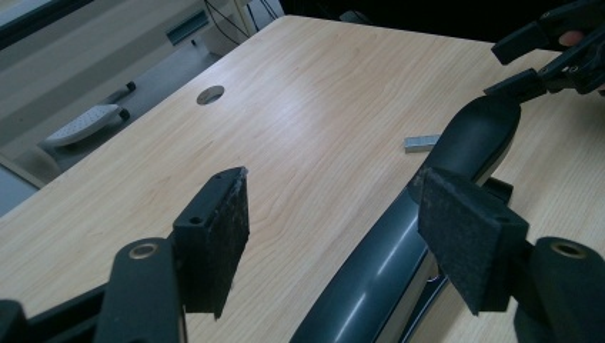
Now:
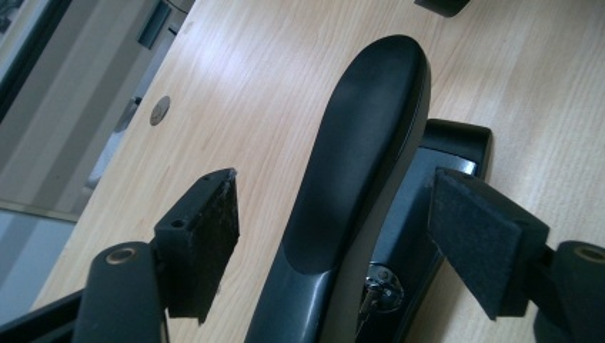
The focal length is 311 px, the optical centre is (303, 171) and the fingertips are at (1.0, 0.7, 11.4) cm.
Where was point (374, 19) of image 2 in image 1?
[432, 94]
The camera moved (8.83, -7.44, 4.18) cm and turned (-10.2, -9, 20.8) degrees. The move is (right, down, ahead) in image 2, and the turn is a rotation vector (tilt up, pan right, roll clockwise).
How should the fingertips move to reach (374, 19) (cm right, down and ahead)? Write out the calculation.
In image 1: (432, 94)
Lens distortion: small
Without the rotation = (432, 94) rotated by (10.2, 9, -20.8) degrees = (452, -35)
Disparity in x = 452 − 374 = 78 px
Pixels from centre = 452 − 303 = 149 px
Depth = (focal length × move right − pixels from centre × move ahead) / disparity = (311 × 8.83 − 149 × 4.18) / 78 = (2746.13 − 622.82) / 78 = 2123.31 / 78 = 27.2 cm
Right of the camera = (x − centre x) × depth / focal length = (374 − 303) × 27.2 / 311 = 6.2 cm
Down from the camera = (y − centre y) × depth / focal length = (19 − 171) × 27.2 / 311 = -13.3 cm
From the fingertips = (right, down, depth) − fingertips = (6.2, -13.3, 27.2) − (1.0, 0.7, 11.4) = (5.2, -14.0, 15.8) cm
Is that point where the fingertips would close? no
